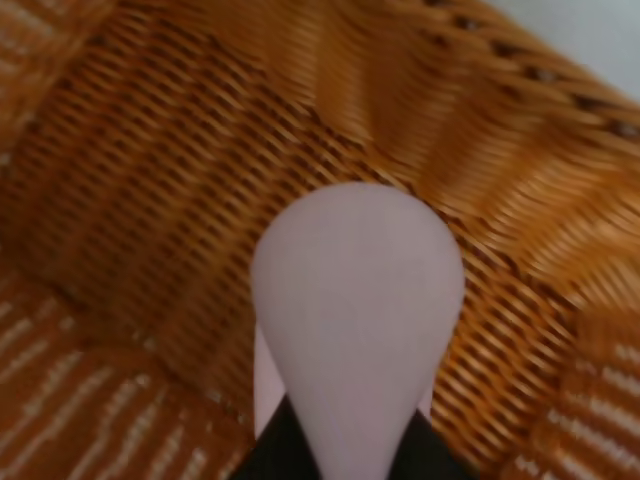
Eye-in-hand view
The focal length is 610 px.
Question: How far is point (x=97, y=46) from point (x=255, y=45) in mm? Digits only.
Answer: 63

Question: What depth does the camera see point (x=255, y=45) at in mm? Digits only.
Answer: 226

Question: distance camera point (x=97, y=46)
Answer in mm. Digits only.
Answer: 236

